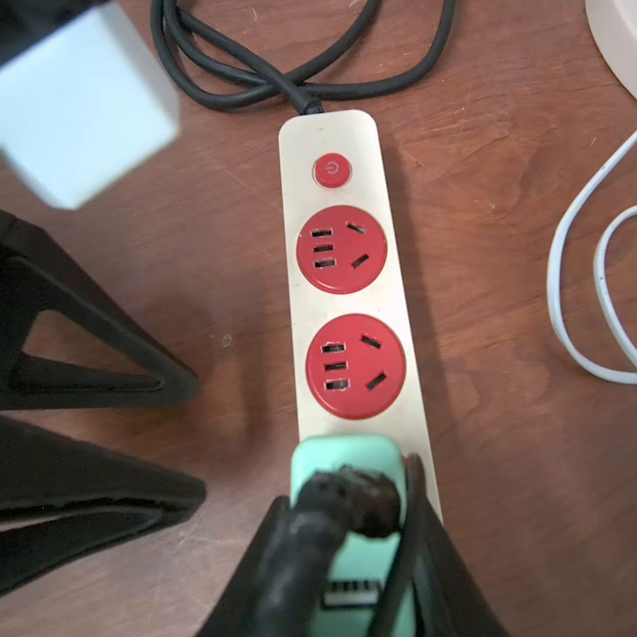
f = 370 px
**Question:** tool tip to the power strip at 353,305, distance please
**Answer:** 7.3 centimeters

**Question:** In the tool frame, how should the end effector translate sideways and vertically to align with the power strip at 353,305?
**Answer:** left: 0.1 centimeters / up: 2.4 centimeters

